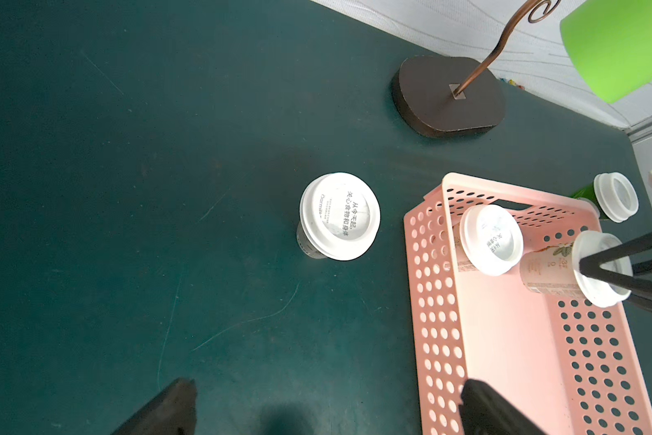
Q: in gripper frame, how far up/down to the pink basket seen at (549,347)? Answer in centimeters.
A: down 20.5 centimeters
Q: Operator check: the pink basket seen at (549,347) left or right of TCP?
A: right
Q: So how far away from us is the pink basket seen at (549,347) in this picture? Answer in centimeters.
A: 37.6 centimeters
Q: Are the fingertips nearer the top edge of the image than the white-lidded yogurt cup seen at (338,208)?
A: no
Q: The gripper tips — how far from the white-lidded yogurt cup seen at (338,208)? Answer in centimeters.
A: 16.7 centimeters
